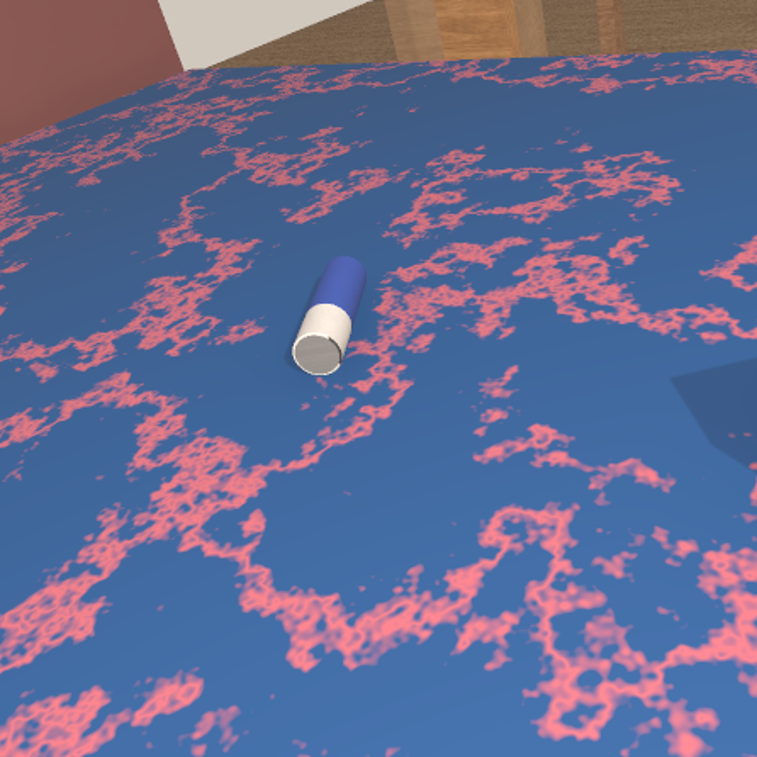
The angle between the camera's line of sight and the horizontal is 31 degrees.
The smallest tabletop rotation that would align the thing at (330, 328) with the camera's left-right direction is 82 degrees.
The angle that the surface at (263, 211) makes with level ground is 0 degrees.
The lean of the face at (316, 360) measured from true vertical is 0 degrees.
